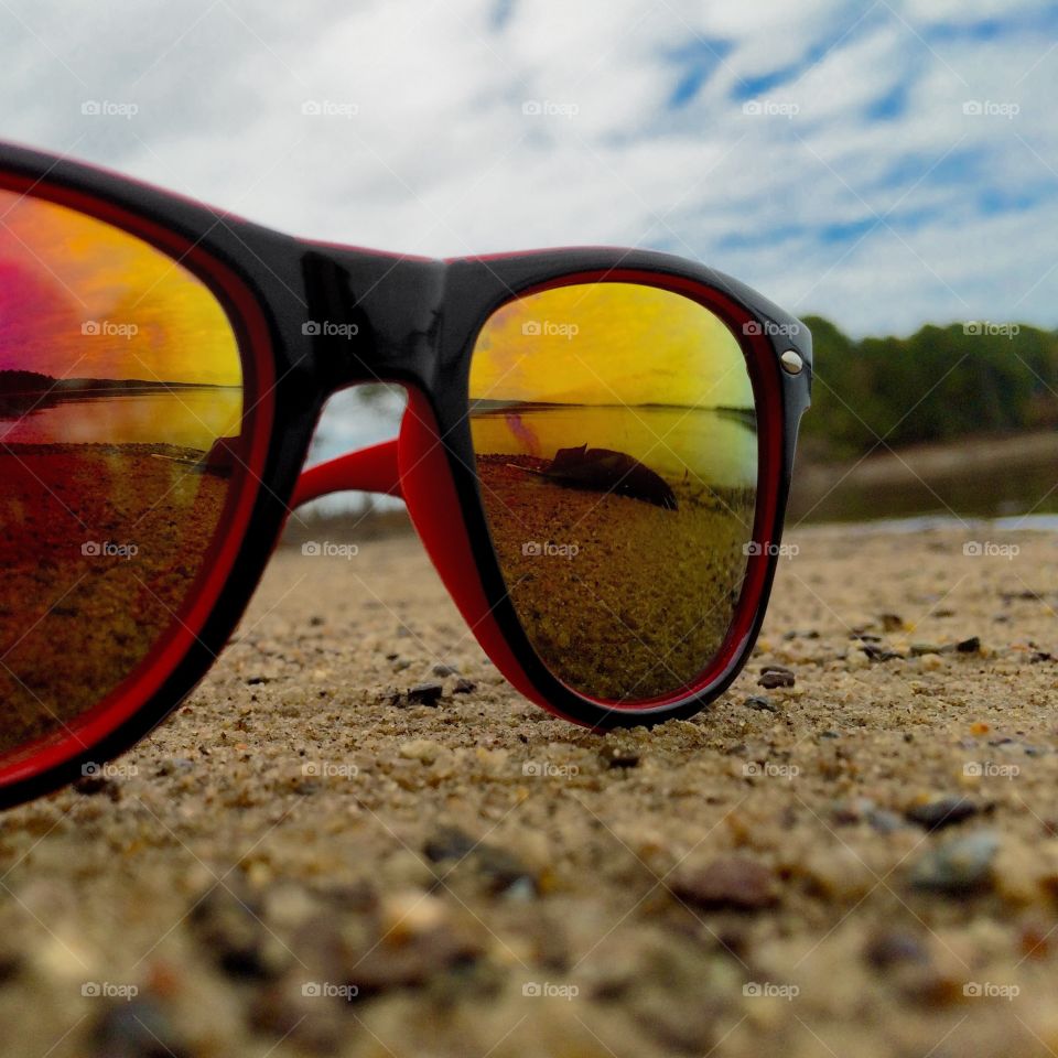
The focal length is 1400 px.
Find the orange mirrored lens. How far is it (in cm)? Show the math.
Location: (615, 481)
Edge pixels: (595, 285), (641, 699)
Apparent span = √((641 − 595)² + (699 − 285)²) = 417 px
Physical span ≈ 4.2 cm
Depth = focal length × physical span / apparent span = 1400 × 4.2 / 417 = 14.1 cm
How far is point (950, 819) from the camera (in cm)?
10.6
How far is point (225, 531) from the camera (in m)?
0.123
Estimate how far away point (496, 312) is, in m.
0.131
